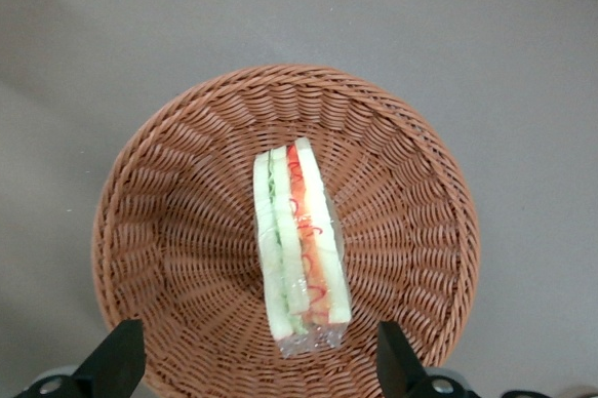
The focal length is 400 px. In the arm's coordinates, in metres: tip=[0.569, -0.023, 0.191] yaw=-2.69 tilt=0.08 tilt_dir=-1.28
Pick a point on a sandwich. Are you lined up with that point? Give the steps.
Sandwich: at (301, 246)
Going straight down, the gripper lands at: (270, 275)
Error right in the image ≈ 0.019 m
Error up in the image ≈ 0.015 m
Image right, in the arm's axes = (cos(yaw), sin(yaw)) = (cos(-2.69), sin(-2.69)) = (-0.900, -0.436)
Image up, in the arm's axes = (-sin(yaw), cos(yaw)) = (0.436, -0.900)
Move = error right × image right + error up × image up = 0.019 × (-0.900, -0.436) + 0.015 × (0.436, -0.900) = (-0.011, -0.022) m
New position = tip + move = (0.569, -0.023) + (-0.011, -0.022) = (0.558, -0.045) m
Length of the move = √((-0.011)² + (-0.022)²) = 0.025 m
Lined up (within 0.02 m)? 0.025 ≥ 0.02, so no
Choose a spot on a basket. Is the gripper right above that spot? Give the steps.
Basket: at (168, 215)
Going straight down, the gripper lands at: (270, 275)
Error right in the image ≈ -0.091 m
Error up in the image ≈ 0.026 m
Image right, in the arm's axes = (cos(yaw), sin(yaw)) = (cos(-2.69), sin(-2.69)) = (-0.900, -0.436)
Image up, in the arm's axes = (-sin(yaw), cos(yaw)) = (0.436, -0.900)
Move = error right × image right + error up × image up = -0.091 × (-0.900, -0.436) + 0.026 × (0.436, -0.900) = (0.093, 0.016) m
New position = tip + move = (0.569, -0.023) + (0.093, 0.016) = (0.662, -0.007) m
Length of the move = √(0.093² + 0.016²) = 0.094 m
Lined up (within 0.02 m)? 0.094 ≥ 0.02, so no
